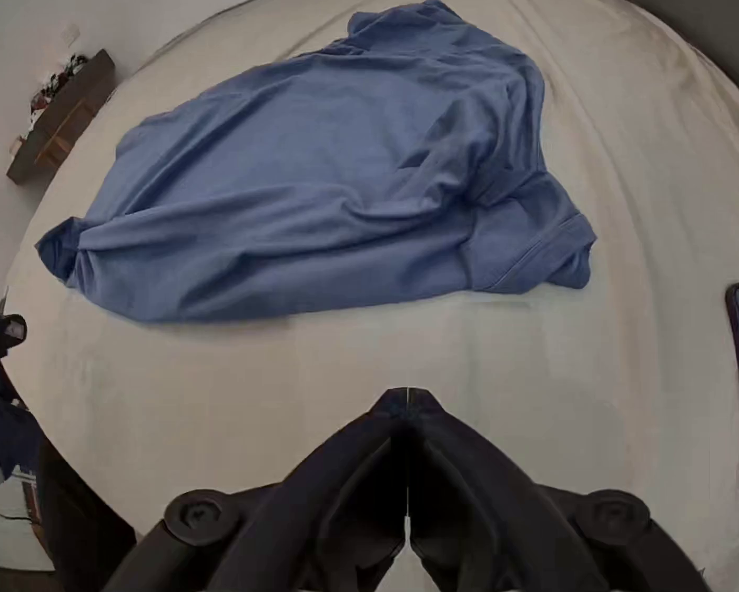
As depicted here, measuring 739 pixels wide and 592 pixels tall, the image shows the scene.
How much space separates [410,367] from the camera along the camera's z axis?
160 mm

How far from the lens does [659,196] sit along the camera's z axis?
147 mm

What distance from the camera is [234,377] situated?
18.4cm

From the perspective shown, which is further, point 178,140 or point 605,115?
point 178,140

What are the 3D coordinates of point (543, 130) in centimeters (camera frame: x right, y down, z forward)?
(14.1, -13.5, 19.2)

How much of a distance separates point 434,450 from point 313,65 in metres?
0.410

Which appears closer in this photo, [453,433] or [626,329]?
[453,433]

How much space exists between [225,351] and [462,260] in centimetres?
16.7

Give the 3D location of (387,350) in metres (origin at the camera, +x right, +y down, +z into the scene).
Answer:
(0.010, 0.031, 0.166)

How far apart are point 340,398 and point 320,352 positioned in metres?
0.030

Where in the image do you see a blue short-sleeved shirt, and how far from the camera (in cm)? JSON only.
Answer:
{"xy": [326, 186], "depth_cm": 20.5}

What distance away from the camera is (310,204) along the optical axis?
0.655 feet

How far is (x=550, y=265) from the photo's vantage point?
0.145 meters

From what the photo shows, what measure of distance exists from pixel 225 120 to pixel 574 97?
393 mm

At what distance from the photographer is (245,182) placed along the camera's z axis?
0.810 ft

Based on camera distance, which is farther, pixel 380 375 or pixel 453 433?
pixel 380 375

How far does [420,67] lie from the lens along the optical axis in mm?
257

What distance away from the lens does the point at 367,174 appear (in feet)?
0.700
